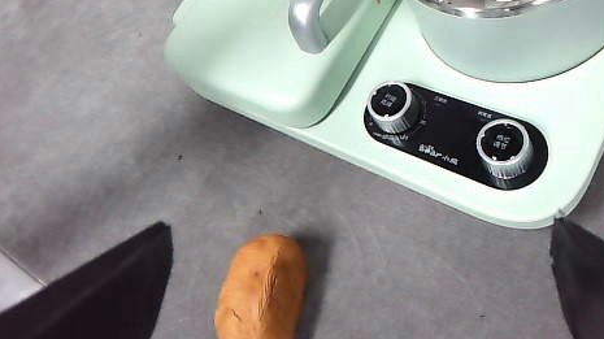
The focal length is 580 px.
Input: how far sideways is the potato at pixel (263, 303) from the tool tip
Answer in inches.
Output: 2.6 inches left
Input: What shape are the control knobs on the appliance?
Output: Round, like short cylinders
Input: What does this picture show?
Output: It shows a mint-coloured countertop cooking appliance and an orange-brown object resembling a sweet potato on a grey surface, seen between dark gripper fingers.
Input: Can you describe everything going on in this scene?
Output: A pale green kitchen appliance with a black control panel, two silver-rimmed knobs and a pot on top sits on a grey surface. In front of it lies an orange-brown, elongated object with a few cracks in its skin, resembling a sweet potato. Dark gripper fingers poke in at the left and right edges.
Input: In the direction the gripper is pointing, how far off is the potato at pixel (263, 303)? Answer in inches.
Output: 8.6 inches
